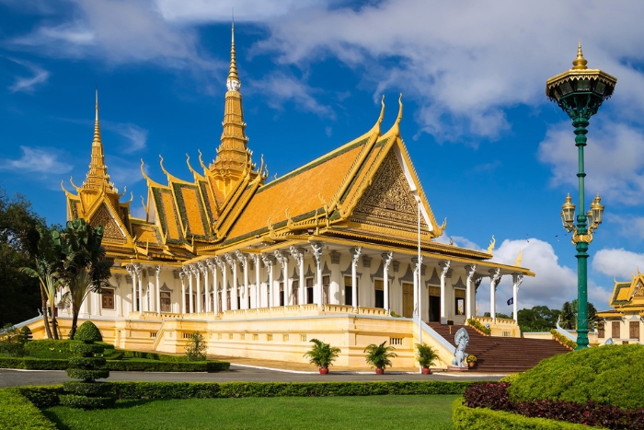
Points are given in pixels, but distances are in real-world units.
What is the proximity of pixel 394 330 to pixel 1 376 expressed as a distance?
1392 centimetres

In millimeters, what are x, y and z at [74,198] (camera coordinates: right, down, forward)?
(-17357, -1159, 47781)

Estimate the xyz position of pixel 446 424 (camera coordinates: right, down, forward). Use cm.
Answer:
(191, 322, 1047)

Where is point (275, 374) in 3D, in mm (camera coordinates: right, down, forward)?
(-1417, 4853, 20812)

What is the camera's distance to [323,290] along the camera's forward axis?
31.9 meters

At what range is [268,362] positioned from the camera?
2714 centimetres

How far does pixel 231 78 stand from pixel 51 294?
88.1 ft

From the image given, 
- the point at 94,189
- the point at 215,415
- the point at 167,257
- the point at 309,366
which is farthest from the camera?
the point at 94,189

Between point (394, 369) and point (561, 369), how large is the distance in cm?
1680

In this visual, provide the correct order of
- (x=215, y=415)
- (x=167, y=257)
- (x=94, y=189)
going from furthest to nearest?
1. (x=94, y=189)
2. (x=167, y=257)
3. (x=215, y=415)

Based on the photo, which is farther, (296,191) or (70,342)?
(296,191)

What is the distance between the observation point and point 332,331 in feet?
84.4

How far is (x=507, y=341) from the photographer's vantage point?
28.3 m

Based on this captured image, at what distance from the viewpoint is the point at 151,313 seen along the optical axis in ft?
125

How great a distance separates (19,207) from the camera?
47.8m

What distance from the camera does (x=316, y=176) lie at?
3769cm

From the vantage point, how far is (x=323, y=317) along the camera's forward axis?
26203 millimetres

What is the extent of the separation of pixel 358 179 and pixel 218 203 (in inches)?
597

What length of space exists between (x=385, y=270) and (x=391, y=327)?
3.96 metres

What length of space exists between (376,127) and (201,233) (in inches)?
563

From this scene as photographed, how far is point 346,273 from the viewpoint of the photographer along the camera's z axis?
3139 centimetres

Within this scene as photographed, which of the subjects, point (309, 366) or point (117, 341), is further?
point (117, 341)

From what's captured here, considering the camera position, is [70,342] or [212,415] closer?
[212,415]
